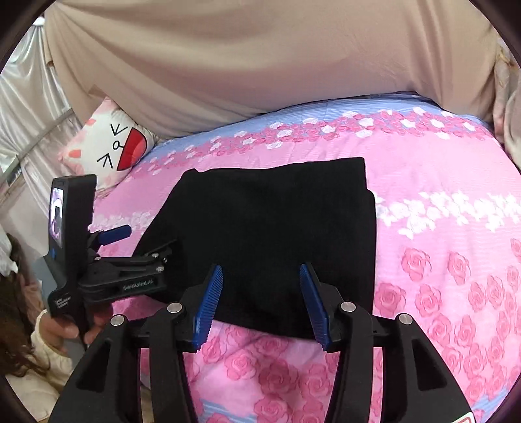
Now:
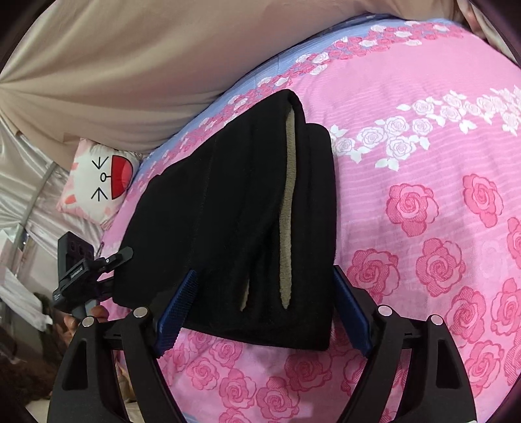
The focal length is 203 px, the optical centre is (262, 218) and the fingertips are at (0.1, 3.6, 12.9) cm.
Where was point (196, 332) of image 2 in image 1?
[236, 327]
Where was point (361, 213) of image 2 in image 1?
[386, 260]
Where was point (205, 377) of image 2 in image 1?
[243, 368]
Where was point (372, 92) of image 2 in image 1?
[404, 174]
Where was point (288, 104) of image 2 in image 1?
[363, 172]
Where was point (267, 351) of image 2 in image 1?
[311, 344]
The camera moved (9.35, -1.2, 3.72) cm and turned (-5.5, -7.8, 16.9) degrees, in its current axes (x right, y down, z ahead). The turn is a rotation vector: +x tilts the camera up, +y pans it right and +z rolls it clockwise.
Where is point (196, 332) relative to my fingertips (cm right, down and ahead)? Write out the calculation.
Match in image 1: (236, 327)
Lens distortion: too large to triangulate
Depth: about 15.7 cm
Right of the camera: about -6.0 cm
Down from the camera: about 10.5 cm
Offset = (right, down, depth) - fingertips = (-6.0, 10.5, 15.7) - (0.1, 3.6, 12.9) = (-6.1, 6.9, 2.8) cm
Between the fingers? no
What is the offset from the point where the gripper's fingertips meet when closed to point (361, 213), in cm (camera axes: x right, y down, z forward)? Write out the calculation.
Match in image 1: (386, 260)
Lens distortion: too large to triangulate
Depth: about 12.8 cm
Right of the camera: about 6.9 cm
Down from the camera: about -0.3 cm
Offset = (right, down, depth) - fingertips = (6.9, -0.3, 12.8) - (0.1, 3.6, 12.9) = (6.8, -3.9, -0.1) cm
Between the fingers? no
